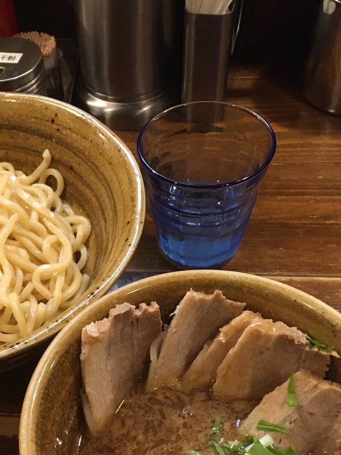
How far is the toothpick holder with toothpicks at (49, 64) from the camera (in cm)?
58.6
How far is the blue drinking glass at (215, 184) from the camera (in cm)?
47.7
